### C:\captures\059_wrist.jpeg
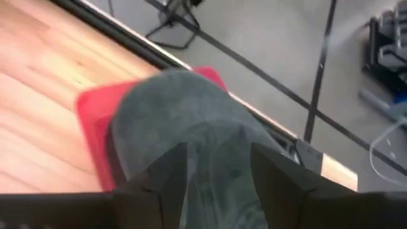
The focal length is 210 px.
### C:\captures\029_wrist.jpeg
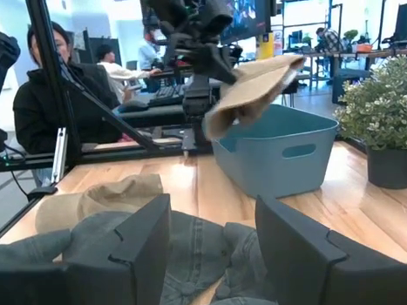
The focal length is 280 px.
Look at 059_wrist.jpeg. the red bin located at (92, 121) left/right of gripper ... left
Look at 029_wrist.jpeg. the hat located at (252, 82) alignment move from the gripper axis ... 8.4 centimetres to the right, 1.1 centimetres up
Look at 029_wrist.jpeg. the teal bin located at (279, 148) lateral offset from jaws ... 13.0 centimetres to the right
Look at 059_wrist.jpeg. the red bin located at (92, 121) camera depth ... 23.1 centimetres
